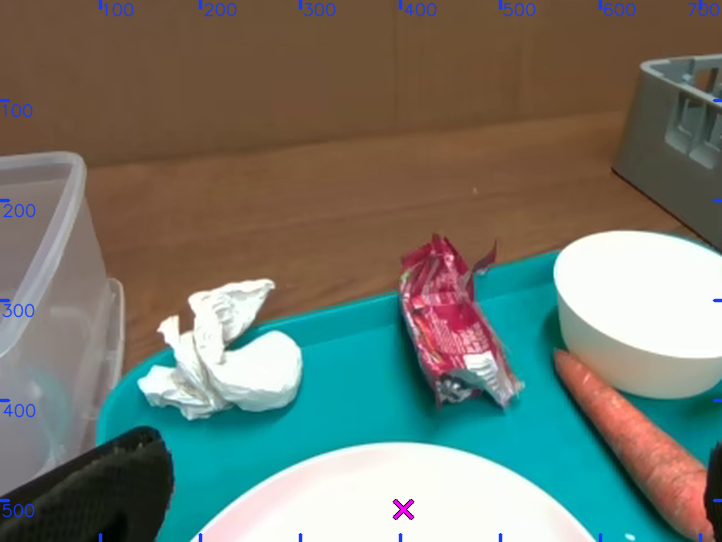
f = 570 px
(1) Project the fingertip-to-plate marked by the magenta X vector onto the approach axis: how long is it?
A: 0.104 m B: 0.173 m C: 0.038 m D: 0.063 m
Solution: A: 0.104 m
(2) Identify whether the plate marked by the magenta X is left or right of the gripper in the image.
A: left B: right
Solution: A: left
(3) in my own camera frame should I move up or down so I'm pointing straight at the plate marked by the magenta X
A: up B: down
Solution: B: down
